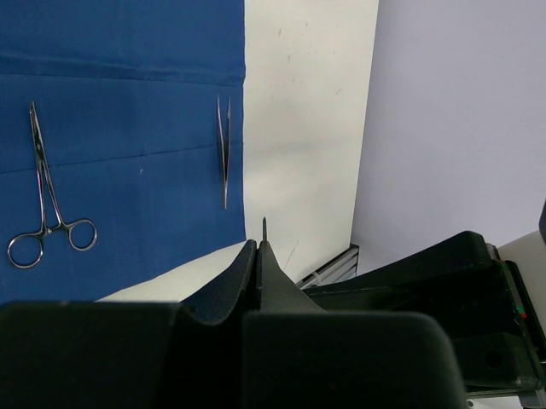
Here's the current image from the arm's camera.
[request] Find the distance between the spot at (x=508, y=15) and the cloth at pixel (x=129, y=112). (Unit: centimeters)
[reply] 60.1 centimeters
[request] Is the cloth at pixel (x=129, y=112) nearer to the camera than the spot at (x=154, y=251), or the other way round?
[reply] the cloth at pixel (x=129, y=112)
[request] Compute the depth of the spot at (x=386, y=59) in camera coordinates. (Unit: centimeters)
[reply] 65.8 centimeters
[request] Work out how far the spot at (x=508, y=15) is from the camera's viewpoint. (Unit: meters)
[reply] 0.531 meters
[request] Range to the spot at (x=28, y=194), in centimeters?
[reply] 24.8 centimeters
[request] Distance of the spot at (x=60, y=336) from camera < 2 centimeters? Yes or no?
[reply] no
